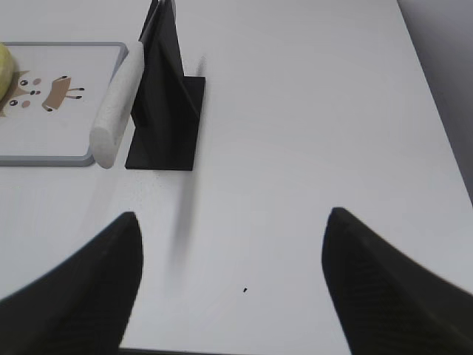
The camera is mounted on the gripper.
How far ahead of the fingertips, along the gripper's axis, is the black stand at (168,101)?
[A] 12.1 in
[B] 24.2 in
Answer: [A]
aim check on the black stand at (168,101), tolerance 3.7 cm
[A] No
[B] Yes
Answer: [A]
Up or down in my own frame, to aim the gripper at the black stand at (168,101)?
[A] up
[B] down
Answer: [B]
